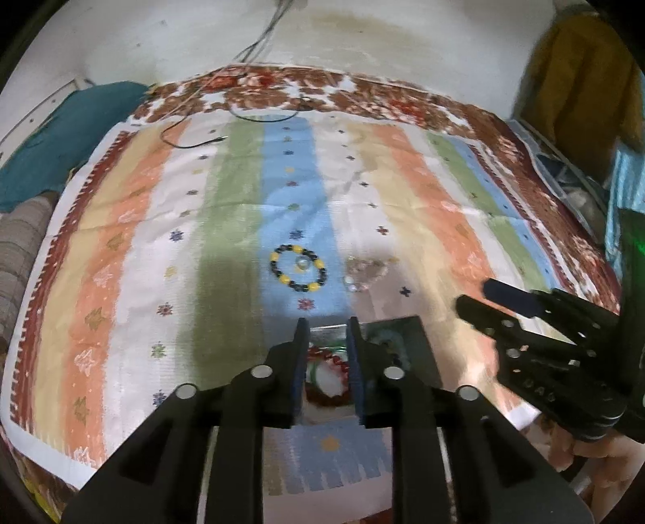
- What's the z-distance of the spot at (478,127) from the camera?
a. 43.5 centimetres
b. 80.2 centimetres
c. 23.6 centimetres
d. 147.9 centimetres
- b
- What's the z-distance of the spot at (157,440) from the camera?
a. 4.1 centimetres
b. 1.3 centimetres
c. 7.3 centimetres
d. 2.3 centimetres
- a
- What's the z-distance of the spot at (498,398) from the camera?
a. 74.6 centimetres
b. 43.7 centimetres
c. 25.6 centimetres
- c
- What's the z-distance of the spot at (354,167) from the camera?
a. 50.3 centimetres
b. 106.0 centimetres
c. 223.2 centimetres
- a
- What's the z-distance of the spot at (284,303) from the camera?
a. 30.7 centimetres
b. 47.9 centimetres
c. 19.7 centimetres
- a
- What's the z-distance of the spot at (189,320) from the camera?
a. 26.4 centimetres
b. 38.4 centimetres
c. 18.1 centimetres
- a
